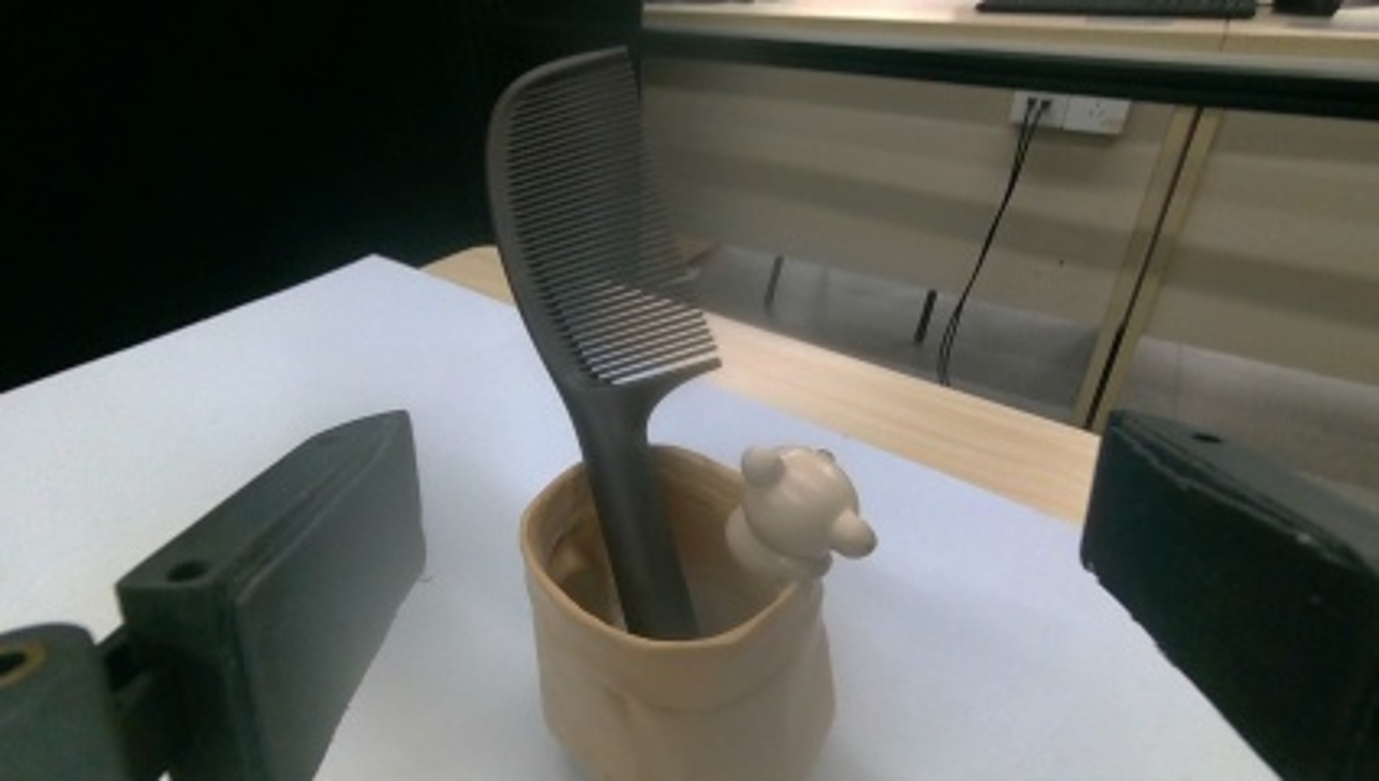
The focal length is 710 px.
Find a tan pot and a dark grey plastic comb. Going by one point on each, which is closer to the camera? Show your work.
Tan pot: at (707, 707), depth: about 15.5 cm
Dark grey plastic comb: at (580, 226), depth: about 20.7 cm
Depths: 15.5 < 20.7
Closer to the camera: tan pot
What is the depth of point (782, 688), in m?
0.166
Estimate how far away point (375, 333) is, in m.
0.435
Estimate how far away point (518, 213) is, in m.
0.204
